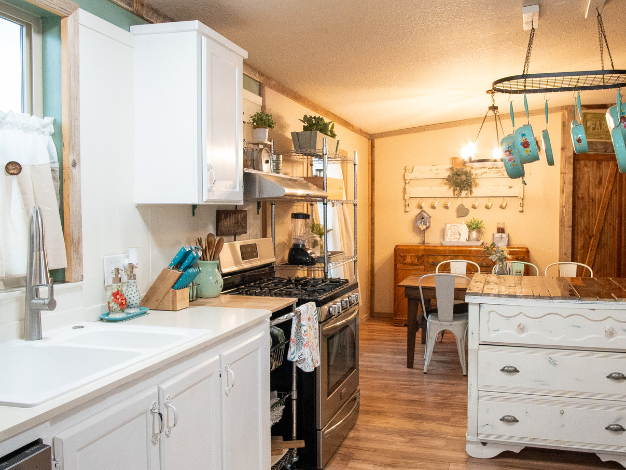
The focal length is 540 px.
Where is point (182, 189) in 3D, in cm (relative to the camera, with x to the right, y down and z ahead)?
(-58, -21, 252)

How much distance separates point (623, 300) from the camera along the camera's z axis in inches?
103

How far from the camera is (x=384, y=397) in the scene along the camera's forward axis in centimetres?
396

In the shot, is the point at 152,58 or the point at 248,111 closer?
the point at 152,58

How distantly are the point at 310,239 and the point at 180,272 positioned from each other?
2.05m

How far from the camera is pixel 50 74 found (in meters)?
2.20

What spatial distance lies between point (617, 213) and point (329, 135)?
3.80 meters

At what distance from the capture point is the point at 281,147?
13.6 feet

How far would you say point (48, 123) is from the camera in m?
2.14

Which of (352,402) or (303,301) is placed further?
(352,402)

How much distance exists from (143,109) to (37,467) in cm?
171

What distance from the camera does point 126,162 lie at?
2.52 meters

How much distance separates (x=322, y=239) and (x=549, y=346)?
90.1 inches

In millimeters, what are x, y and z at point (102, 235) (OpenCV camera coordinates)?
(-878, -1, 2386)

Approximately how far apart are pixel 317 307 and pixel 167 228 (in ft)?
2.81

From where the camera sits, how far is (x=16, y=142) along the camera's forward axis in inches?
78.9

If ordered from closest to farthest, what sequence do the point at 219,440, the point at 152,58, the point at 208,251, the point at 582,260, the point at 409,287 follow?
the point at 219,440 < the point at 152,58 < the point at 208,251 < the point at 409,287 < the point at 582,260

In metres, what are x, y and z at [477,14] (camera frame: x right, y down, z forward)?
(0.90, -1.20, 2.83)

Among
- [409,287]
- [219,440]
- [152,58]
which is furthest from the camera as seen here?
[409,287]

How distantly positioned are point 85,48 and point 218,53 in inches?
23.6

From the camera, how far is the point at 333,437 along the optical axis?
3.00m

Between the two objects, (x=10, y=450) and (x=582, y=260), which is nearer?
(x=10, y=450)

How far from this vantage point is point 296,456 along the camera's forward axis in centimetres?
290
